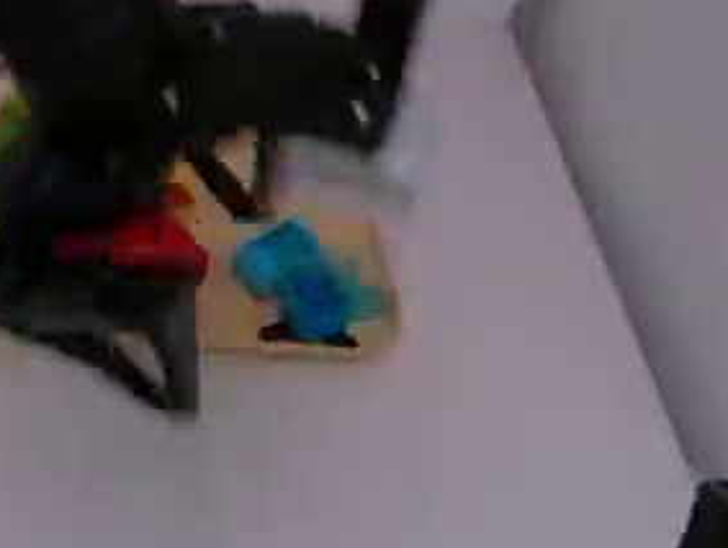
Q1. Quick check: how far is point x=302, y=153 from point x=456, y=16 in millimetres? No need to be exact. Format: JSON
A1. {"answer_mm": 668}

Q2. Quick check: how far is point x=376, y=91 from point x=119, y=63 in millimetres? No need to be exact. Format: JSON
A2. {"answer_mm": 74}

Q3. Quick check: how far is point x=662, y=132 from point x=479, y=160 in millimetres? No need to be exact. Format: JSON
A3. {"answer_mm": 130}

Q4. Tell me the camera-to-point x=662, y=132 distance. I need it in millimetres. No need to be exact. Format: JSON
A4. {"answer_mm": 740}

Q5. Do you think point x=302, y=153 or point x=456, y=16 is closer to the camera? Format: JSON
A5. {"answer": "point x=302, y=153"}

